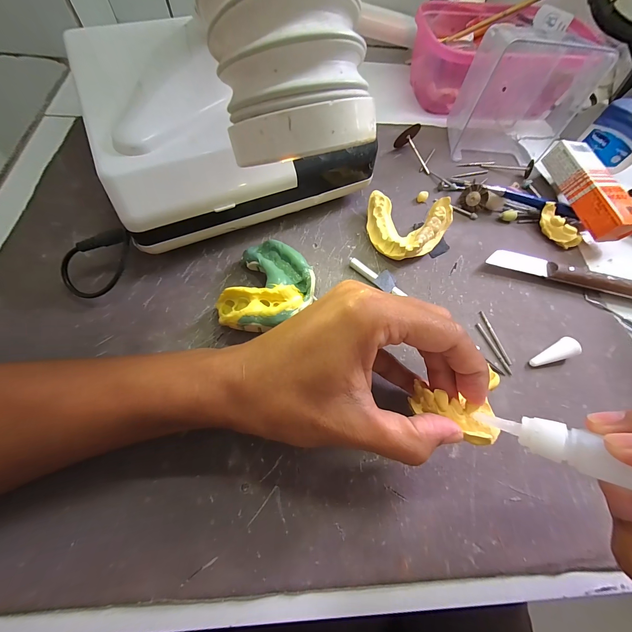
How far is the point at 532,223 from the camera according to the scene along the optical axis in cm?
26.0

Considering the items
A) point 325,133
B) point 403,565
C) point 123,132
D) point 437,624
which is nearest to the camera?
point 325,133

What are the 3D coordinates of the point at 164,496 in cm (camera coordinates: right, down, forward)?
(-8.5, 10.1, 15.5)

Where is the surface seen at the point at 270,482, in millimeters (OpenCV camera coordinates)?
(-27, 98, 162)

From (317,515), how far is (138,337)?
16.2 centimetres

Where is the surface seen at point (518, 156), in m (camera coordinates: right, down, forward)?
(0.222, -0.175, 0.303)

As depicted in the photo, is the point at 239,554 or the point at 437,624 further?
the point at 437,624

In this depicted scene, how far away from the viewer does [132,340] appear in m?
0.191

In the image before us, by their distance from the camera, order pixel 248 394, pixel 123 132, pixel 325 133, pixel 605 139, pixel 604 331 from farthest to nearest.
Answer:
1. pixel 605 139
2. pixel 604 331
3. pixel 123 132
4. pixel 248 394
5. pixel 325 133

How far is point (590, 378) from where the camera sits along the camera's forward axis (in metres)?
0.203

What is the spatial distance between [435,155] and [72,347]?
36.4cm

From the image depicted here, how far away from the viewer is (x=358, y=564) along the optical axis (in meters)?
0.149

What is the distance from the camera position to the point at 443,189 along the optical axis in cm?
27.3

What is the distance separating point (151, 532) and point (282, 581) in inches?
2.93

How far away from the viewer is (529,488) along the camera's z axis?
0.560 ft

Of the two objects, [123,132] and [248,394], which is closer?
[248,394]

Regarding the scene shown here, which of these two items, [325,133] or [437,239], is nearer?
[325,133]

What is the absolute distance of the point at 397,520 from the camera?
0.159 meters

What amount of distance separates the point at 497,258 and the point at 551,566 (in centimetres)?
20.4

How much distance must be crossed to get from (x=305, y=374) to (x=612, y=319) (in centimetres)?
26.4

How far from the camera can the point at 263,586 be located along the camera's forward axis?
0.467 ft

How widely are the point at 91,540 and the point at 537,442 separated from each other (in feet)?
0.735

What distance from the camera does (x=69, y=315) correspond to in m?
0.196
